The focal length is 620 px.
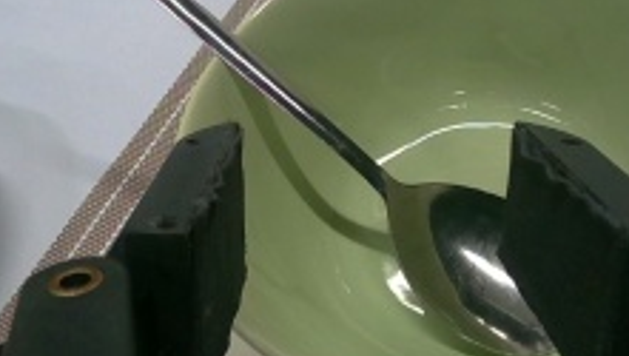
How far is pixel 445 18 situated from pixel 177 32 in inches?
6.35

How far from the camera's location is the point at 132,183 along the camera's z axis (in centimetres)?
24.6

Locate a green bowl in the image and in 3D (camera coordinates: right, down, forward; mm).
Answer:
(607, 35), at (72, -35, 149)

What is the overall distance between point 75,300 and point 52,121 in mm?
245

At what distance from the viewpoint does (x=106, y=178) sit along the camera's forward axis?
0.828 ft

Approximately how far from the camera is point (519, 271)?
0.097m

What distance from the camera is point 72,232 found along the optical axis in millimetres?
242

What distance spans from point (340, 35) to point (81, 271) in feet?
0.386

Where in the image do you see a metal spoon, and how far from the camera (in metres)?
(192, 9), 0.153 metres

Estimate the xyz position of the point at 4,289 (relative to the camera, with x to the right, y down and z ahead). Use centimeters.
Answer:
(-11.7, 4.2, 23.7)

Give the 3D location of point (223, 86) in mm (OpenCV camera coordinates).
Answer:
(-23, -23, 155)

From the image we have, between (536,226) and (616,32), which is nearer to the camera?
(536,226)

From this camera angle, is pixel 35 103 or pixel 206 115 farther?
pixel 35 103

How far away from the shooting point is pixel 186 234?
0.233ft

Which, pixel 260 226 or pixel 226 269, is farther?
pixel 260 226

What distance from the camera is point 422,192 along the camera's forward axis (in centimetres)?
15.2

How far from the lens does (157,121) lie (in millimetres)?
262

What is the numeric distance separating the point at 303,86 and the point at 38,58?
207 millimetres

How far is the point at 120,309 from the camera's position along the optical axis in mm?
63
